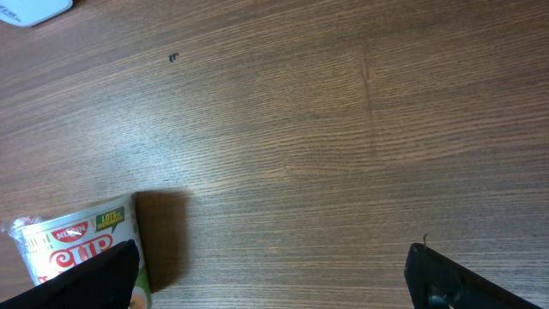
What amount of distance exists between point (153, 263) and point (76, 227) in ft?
0.298

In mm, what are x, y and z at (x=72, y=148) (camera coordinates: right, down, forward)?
(-216, -6, 299)

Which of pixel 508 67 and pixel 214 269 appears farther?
pixel 214 269

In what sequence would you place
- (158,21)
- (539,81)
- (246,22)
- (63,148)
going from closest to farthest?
1. (539,81)
2. (246,22)
3. (158,21)
4. (63,148)

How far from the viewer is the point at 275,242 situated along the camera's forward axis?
0.242m

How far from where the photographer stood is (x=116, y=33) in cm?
28.8

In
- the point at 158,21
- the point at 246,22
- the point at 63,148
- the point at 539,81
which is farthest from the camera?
the point at 63,148

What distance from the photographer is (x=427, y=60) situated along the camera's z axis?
0.707 feet

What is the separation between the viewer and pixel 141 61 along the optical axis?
28.0cm

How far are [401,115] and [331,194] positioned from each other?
84mm

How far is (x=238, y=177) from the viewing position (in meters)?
0.251

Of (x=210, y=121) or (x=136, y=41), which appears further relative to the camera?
(x=136, y=41)

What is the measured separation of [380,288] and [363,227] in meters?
0.050

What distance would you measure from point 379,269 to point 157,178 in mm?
216

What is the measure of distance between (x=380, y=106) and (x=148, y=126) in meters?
0.216

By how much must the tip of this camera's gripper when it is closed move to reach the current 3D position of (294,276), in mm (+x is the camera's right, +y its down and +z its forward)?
(20, 70, 142)

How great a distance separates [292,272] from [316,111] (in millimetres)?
139

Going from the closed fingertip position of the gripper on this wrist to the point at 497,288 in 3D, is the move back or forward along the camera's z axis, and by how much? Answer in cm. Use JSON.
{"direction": "back", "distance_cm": 3.1}

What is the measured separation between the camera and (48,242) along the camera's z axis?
0.199m

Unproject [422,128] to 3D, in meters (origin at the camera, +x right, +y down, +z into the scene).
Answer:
(0.117, -0.020, 0.215)

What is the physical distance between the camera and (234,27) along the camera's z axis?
25.6 centimetres

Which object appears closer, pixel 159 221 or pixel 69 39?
pixel 159 221

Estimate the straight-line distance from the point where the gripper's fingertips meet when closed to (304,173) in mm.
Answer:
146

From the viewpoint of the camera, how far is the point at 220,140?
25.6 cm

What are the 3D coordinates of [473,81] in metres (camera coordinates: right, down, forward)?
(0.151, -0.054, 0.207)

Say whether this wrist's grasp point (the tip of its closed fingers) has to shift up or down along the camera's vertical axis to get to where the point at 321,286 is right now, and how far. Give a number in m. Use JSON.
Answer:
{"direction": "down", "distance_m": 0.076}

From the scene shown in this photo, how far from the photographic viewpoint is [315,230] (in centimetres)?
23.3
